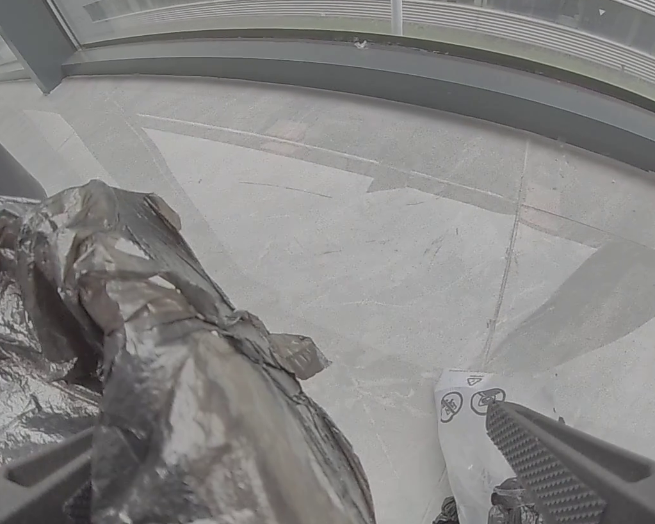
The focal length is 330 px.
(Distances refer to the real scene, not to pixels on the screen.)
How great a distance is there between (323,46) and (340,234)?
11.87 inches

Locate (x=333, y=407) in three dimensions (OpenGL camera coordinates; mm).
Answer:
(5, -118, -260)

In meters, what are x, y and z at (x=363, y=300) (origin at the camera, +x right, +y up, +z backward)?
(0.032, -0.034, -0.294)

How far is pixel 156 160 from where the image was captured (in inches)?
16.88

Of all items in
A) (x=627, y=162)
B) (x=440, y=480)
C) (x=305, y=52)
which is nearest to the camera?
(x=440, y=480)

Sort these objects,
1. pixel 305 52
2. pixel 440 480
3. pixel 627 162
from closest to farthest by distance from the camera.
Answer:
pixel 440 480
pixel 627 162
pixel 305 52

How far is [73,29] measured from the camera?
65.0cm

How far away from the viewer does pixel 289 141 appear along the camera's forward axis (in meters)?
0.400

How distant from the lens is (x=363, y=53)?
40.7 cm

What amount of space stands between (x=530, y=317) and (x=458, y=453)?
0.135 metres

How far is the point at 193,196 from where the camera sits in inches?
15.09

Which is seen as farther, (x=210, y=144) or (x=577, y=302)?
(x=210, y=144)

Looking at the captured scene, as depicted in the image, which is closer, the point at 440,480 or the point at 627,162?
the point at 440,480

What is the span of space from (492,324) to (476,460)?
0.393 feet

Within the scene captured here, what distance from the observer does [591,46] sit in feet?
0.987

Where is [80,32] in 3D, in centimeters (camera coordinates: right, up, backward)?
(-68.7, 62.6, -66.4)

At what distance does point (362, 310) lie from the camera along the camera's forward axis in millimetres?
291

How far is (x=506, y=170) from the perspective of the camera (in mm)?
332

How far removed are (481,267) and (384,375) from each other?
0.131 metres

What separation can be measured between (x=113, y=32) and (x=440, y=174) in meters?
0.863

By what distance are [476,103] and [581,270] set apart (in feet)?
0.769

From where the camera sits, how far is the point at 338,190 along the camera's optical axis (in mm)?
353

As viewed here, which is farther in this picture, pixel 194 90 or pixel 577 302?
pixel 194 90
